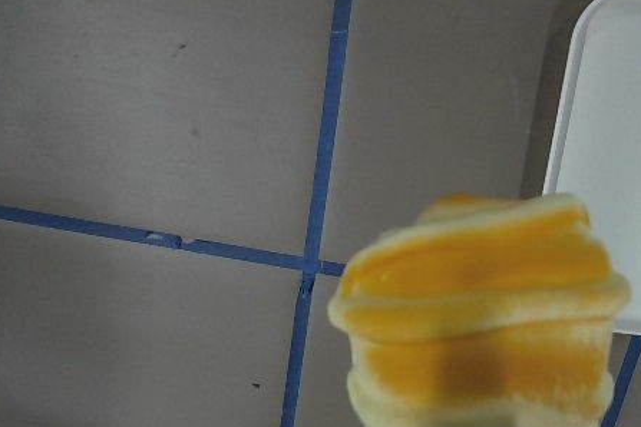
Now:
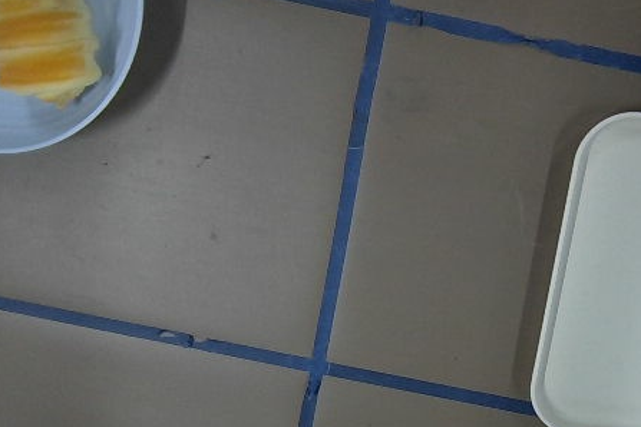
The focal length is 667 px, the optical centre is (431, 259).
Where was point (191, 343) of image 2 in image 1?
[179, 244]
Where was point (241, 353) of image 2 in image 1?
[232, 253]
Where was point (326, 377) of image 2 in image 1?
[319, 275]
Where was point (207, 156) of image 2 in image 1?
[182, 45]
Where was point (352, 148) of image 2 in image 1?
[335, 32]
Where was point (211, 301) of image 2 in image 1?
[197, 200]
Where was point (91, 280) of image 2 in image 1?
[70, 181]
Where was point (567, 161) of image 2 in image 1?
[564, 40]
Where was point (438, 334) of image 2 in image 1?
hidden
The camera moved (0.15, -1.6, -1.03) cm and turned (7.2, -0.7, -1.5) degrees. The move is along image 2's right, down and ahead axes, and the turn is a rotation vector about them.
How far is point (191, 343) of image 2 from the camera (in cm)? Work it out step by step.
In image 1: (179, 244)
Lens distortion: small
With the camera's turn undone = (179, 244) rotated by (-7.2, 0.7, 1.5) degrees = (187, 321)
Shift in y = 321 − 343 = -22 px
Pixels from centre = 321 − 259 = 62 px
Depth = (focal length × move down − pixels from centre × move ahead) ÷ shift = (667 × (-1.6) − 62 × (-1.03)) ÷ (-22) = (-1067.2 − (-63.86)) ÷ (-22) = -1003.34 ÷ (-22) = 45.6 cm
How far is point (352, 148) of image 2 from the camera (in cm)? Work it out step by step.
In image 1: (335, 32)
Lens distortion: small
With the camera's turn undone = (335, 32) rotated by (-7.2, 0.7, 1.5) degrees = (351, 120)
Shift in y = 120 − 148 = -28 px
Pixels from centre = 120 − 259 = -139 px
Depth = (focal length × move down − pixels from centre × move ahead) ÷ shift = (667 × (-1.6) − (-139) × (-1.03)) ÷ (-28) = (-1067.2 − 143.17) ÷ (-28) = -1210.37 ÷ (-28) = 43.2 cm
